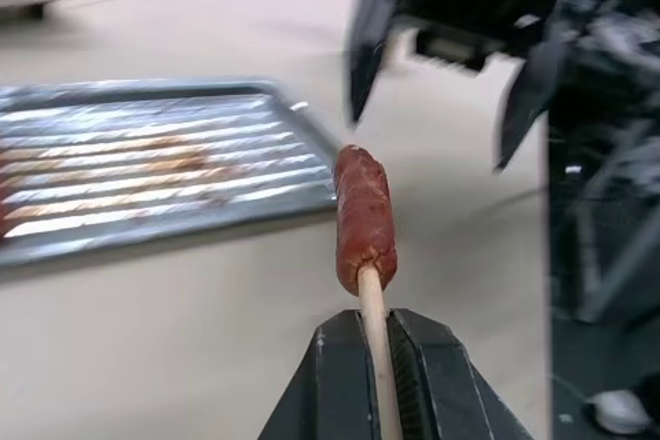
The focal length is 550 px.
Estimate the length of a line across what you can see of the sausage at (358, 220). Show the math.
True size: about 1.4 cm
Edges: (337, 221), (392, 219)
Apparent size = sqrt((392 - 337)^2 + (221 - 219)^2) = 55 px
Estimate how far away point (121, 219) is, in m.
0.235
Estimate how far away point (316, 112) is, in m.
0.395
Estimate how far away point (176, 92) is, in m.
0.340
